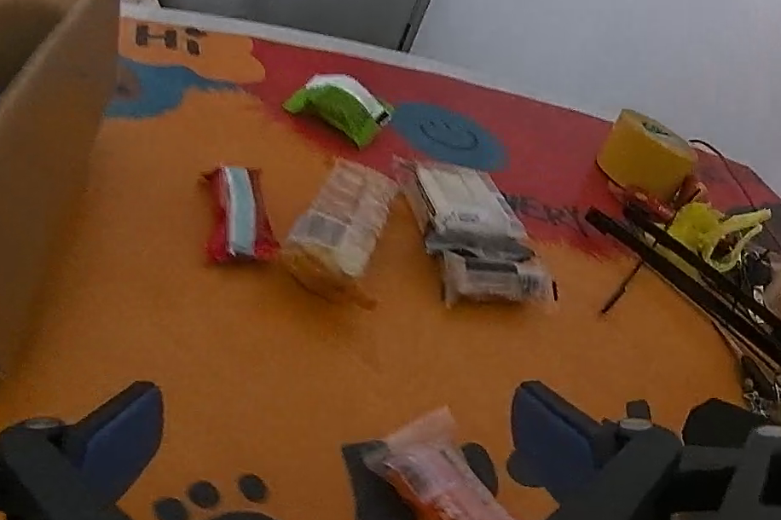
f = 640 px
Which one's further back, the orange table mat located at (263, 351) or the small orange snack packet?
the orange table mat

If you measured the green pouch with a tape, what would you get along its longest side?
about 6 centimeters

Teleop here, how wide is the green pouch so I can set the jaws?
about 4 centimeters

Which lies at a shorter distance from the camera: the green pouch or the cardboard box?
the cardboard box

Range to the cracker pack?
about 30 centimeters

